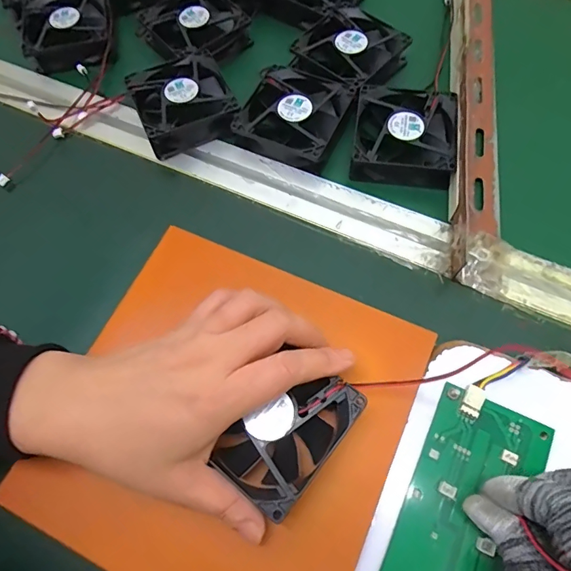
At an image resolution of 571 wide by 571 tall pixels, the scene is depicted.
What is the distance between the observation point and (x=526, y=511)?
208 mm

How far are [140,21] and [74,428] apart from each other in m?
0.383

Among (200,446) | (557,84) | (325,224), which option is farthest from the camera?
(557,84)

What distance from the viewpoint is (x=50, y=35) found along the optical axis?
418 millimetres

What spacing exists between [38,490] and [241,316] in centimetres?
16.0

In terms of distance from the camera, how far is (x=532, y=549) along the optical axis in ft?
0.681

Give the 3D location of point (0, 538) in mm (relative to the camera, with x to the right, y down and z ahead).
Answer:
(-167, 149, 258)

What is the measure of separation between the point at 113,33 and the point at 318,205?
0.268m

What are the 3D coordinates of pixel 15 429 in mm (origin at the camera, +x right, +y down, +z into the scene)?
(-132, 70, 215)

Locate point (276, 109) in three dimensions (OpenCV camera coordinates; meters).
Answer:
(-0.008, -0.144, 0.361)

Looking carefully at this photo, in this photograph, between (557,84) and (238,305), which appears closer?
(238,305)

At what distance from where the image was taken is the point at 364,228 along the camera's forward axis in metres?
0.341

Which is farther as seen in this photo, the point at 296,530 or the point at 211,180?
the point at 211,180

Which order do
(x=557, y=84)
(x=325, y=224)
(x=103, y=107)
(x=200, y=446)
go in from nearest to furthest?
(x=200, y=446)
(x=325, y=224)
(x=103, y=107)
(x=557, y=84)

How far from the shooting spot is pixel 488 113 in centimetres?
37.4

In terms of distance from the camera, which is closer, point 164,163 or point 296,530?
point 296,530

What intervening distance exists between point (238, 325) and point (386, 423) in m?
0.106

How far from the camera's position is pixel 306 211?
34.6cm

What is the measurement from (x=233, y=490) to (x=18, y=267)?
43.9cm

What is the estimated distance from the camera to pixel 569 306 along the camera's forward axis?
0.305 meters

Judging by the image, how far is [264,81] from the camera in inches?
14.74

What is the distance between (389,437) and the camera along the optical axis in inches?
10.16

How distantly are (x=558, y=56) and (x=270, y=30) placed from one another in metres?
0.298
